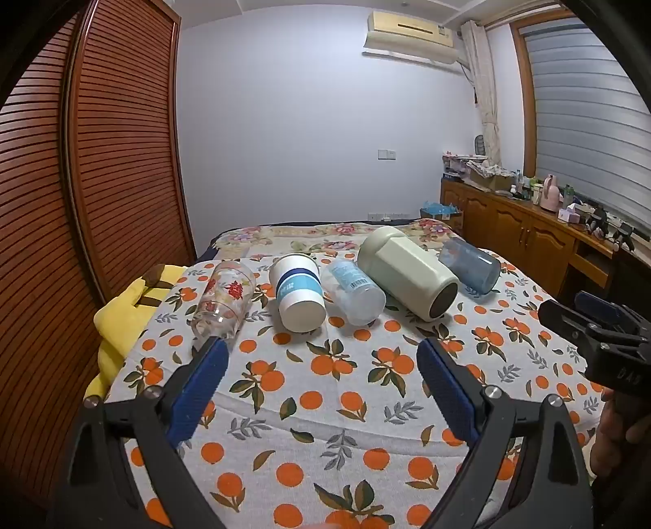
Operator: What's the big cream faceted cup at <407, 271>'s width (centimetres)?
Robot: 7.4
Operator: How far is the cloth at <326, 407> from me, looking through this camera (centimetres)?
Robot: 20.0
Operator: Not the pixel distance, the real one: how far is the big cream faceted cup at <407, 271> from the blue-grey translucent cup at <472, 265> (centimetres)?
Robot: 14.0
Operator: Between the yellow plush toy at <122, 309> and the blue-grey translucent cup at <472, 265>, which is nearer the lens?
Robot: blue-grey translucent cup
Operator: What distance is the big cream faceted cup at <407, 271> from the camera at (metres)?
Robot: 0.296
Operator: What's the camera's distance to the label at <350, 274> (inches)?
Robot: 12.2
